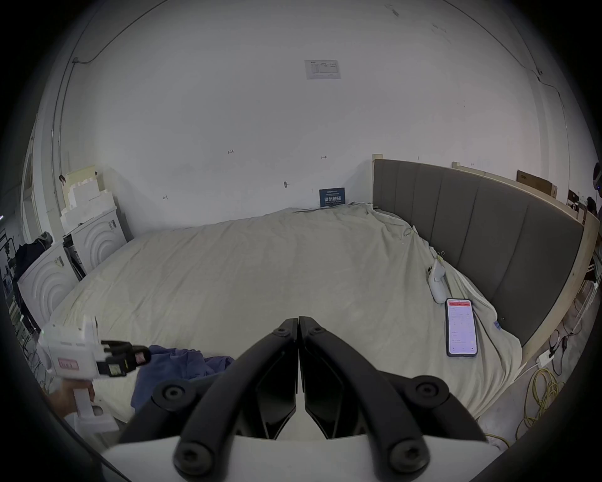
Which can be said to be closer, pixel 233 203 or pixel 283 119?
pixel 283 119

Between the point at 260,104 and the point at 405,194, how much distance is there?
3.301ft

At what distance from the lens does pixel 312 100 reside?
0.902m

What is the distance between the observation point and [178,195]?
112.8 cm

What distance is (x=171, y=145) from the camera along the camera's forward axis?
95.6cm

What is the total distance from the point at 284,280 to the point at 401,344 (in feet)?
1.182

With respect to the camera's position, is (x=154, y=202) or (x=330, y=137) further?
(x=154, y=202)

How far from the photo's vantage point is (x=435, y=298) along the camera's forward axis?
0.356m

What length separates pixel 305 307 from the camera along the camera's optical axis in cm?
42.6

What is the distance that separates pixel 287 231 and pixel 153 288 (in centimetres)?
63.5

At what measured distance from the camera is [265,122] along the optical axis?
960 millimetres

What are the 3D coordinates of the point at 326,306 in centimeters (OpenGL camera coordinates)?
(6.2, -16.1, -42.1)

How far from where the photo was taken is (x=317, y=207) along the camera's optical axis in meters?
1.224

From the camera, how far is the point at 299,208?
1220 millimetres

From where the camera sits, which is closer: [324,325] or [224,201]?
[324,325]

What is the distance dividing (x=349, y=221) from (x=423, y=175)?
404 millimetres

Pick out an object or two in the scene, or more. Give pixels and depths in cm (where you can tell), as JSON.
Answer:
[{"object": "phone", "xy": [462, 328]}, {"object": "white controller", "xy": [437, 284], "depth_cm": 37.9}, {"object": "shirt", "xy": [176, 362]}]

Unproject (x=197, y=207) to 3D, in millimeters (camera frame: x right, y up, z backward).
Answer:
(-784, 253, -1180)
